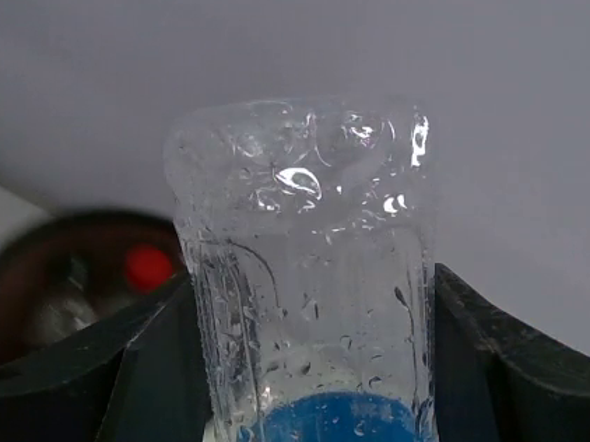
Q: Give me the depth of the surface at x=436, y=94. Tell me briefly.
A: It's about 45.5 centimeters away.
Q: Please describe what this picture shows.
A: A clear plastic object with a blue area near its lower end appears between two dark gripper fingers, with a blurred dark brown round container holding a red item and other items behind it, against a plain grey surface.
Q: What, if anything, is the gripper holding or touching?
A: A clear plastic object with a blue area
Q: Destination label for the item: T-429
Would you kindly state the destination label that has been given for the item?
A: The destination label is T-429.
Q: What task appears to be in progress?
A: The gripper appears to be picking up or moving an object.
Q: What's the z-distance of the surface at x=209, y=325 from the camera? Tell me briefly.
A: Maybe 13.3 centimeters.
